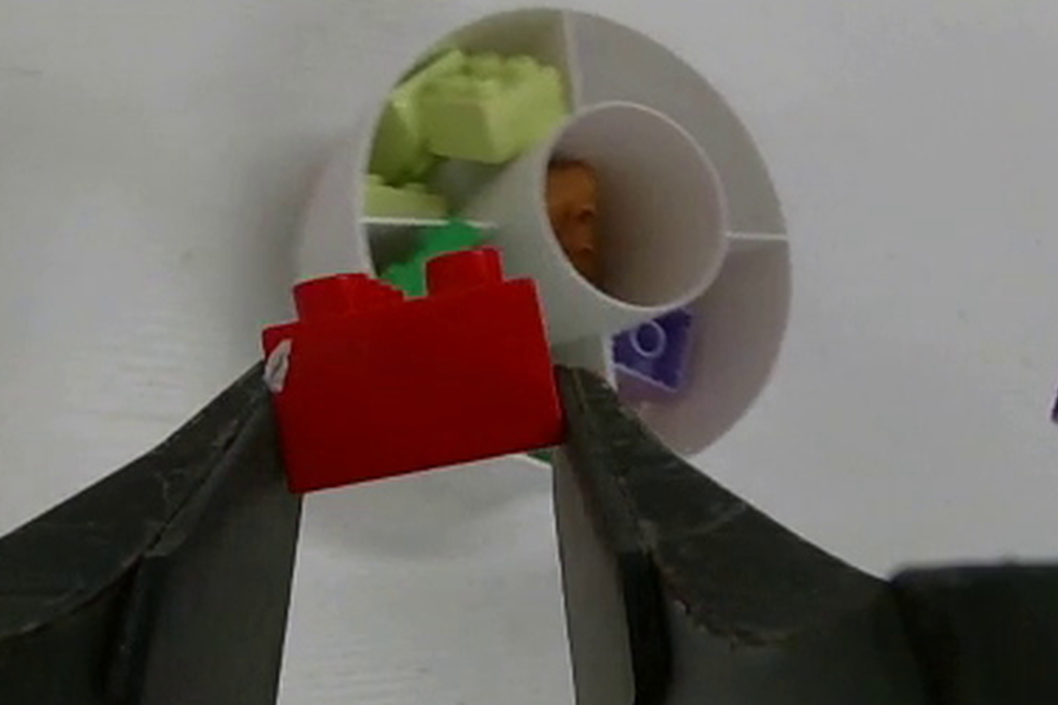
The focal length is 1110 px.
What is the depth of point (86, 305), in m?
0.359
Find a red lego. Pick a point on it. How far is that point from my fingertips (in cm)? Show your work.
Where the fingertips would meet: at (424, 387), depth ~ 14.9 cm
Red lego: at (393, 384), depth ~ 12.5 cm
Ahead = object depth - fingertip depth = 12.5 - 14.9 = -2.4 cm
Right of the fingertips ~ -0.3 cm
Down from the fingertips ~ -0.3 cm
Straight-line distance = sqrt(ahead**2 + right**2 + down**2) = sqrt((-2.4)**2 + (-0.3)**2 + (-0.3)**2) = 2.4 cm
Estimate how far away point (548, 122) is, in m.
0.336
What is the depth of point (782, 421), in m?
0.458
